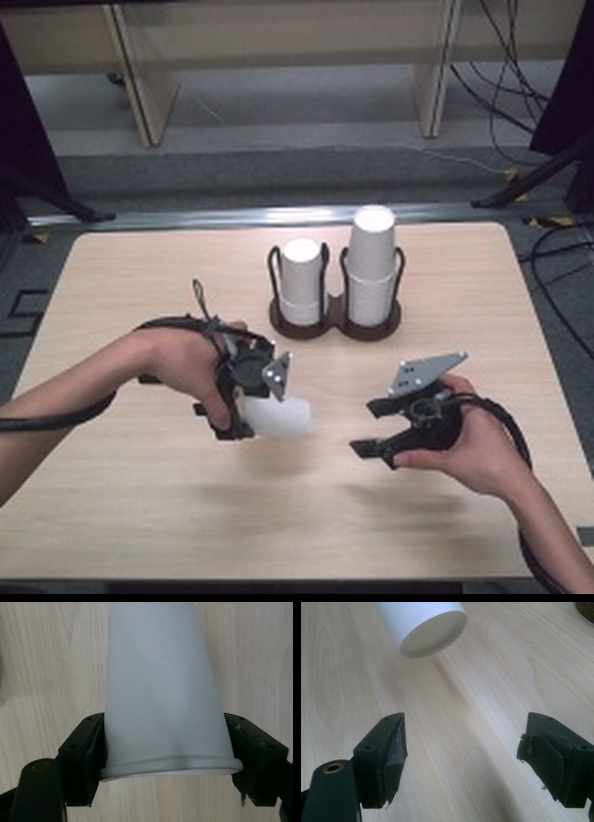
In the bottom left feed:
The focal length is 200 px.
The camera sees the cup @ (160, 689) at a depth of 6.6 cm.
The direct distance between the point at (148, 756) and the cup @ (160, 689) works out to 2.2 cm.
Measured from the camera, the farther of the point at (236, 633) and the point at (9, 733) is the point at (9, 733).
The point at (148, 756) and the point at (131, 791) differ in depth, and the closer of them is the point at (148, 756).
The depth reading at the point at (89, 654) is 18.7 cm.
